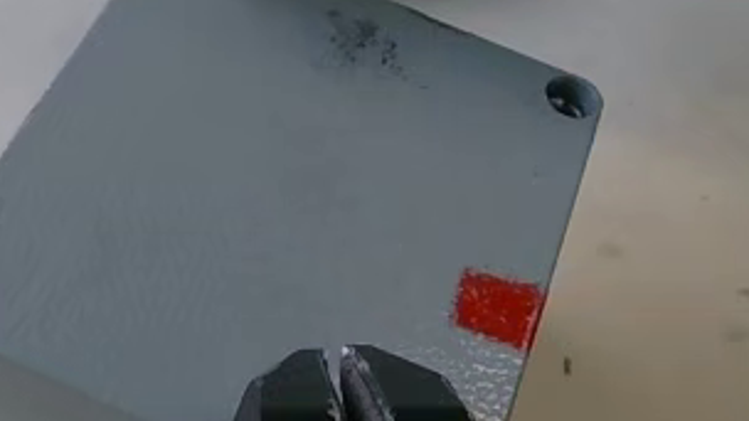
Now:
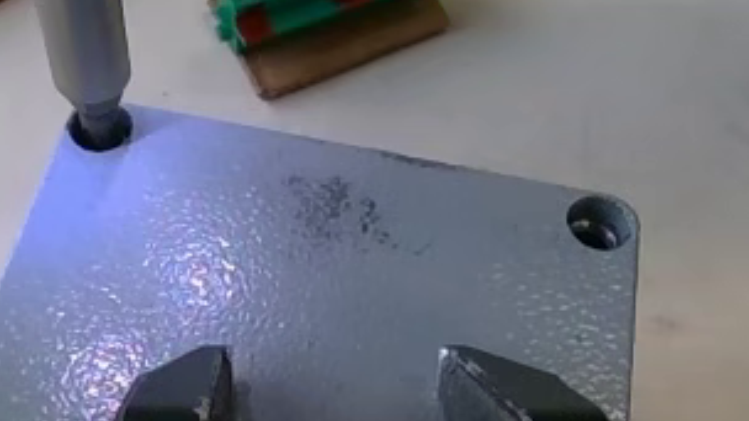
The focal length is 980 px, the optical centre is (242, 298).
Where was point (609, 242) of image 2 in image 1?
[576, 115]
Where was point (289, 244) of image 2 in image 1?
[317, 58]
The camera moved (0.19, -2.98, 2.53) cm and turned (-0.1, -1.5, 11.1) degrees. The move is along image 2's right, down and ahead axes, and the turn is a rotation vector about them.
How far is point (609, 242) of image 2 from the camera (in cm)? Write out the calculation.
In image 1: (576, 115)
Lens distortion: small
Corrected for the turn = (576, 115) rotated by (0.1, 1.5, -11.1) degrees = (563, 48)
Shift in y = 48 − 242 = -194 px
Pixels from centre = 48 − 298 = -250 px
Depth = (focal length × move down − pixels from centre × move ahead) ÷ shift = (980 × (-2.98) − (-250) × 2.53) ÷ (-194) = (-2920.4 − (-632.5)) ÷ (-194) = -2287.9 ÷ (-194) = 11.8 cm
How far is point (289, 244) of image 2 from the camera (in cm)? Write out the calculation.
In image 1: (317, 58)
Lens distortion: small
Corrected for the turn = (317, 58) rotated by (0.1, 1.5, -11.1) degrees = (295, 43)
Shift in y = 43 − 244 = -201 px
Pixels from centre = 43 − 298 = -255 px
Depth = (focal length × move down − pixels from centre × move ahead) ÷ shift = (980 × (-2.98) − (-255) × 2.53) ÷ (-201) = (-2920.4 − (-645.15)) ÷ (-201) = -2275.25 ÷ (-201) = 11.3 cm
